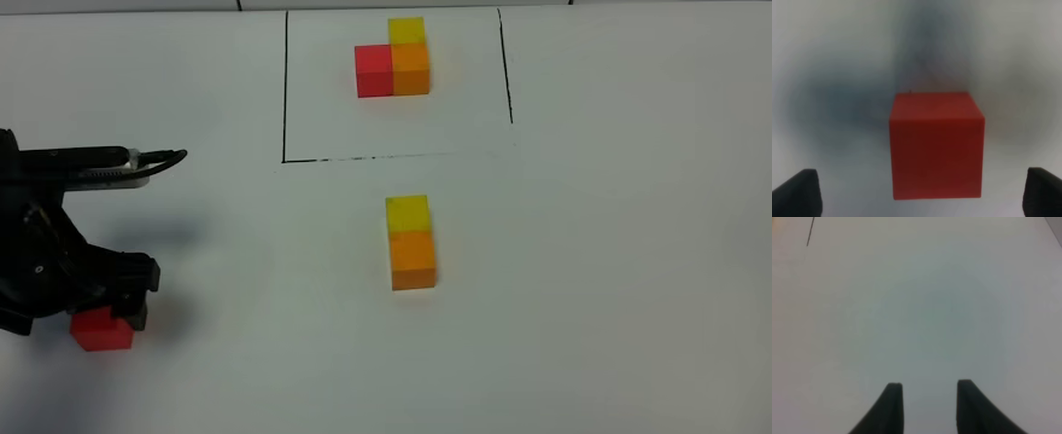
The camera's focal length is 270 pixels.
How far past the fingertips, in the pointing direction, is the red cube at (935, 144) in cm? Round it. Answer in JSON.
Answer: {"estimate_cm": 2}
